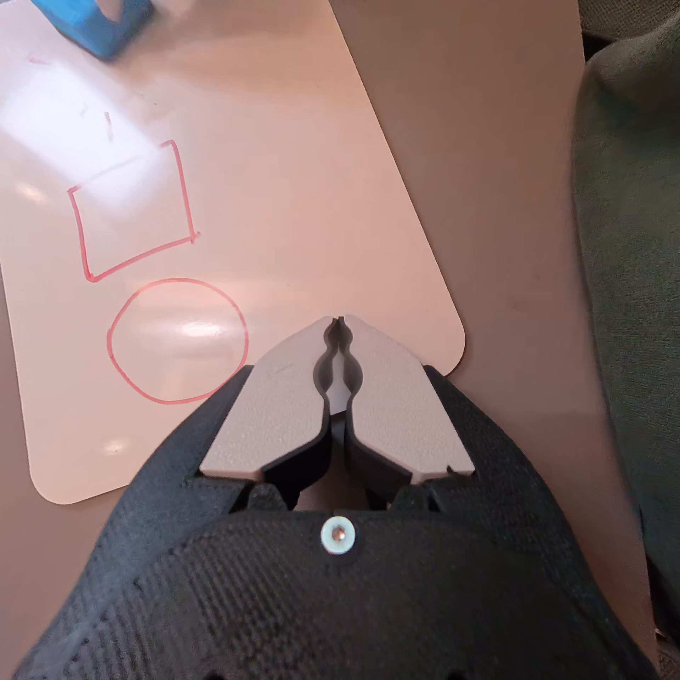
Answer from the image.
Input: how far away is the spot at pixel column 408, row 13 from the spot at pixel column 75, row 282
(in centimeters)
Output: 25.3 centimeters
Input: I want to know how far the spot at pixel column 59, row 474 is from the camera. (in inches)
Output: 5.7 inches
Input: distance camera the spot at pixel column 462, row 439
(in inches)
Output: 2.8 inches
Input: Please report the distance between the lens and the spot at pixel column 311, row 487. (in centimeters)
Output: 13.9 centimeters
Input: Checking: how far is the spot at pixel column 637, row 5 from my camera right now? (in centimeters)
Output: 23.5 centimeters
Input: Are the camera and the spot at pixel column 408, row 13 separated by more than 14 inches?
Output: no
